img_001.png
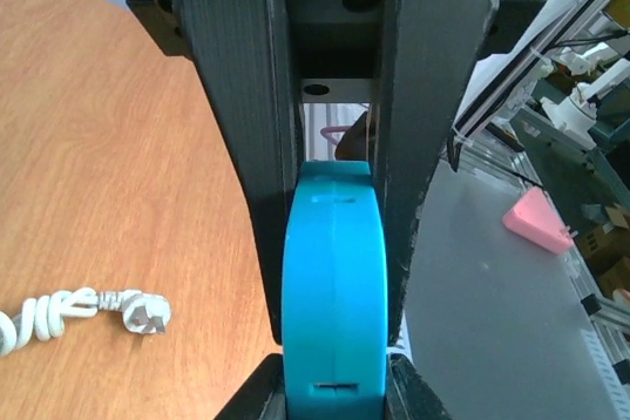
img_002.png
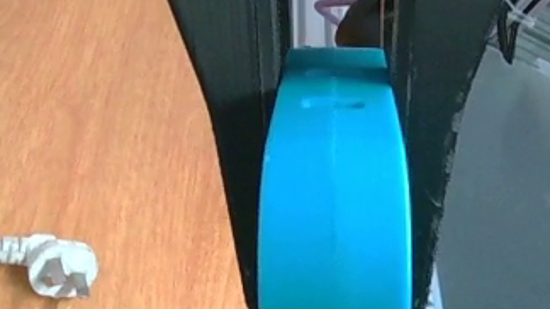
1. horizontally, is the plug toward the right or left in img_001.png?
Left.
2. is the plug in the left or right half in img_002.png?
Left.
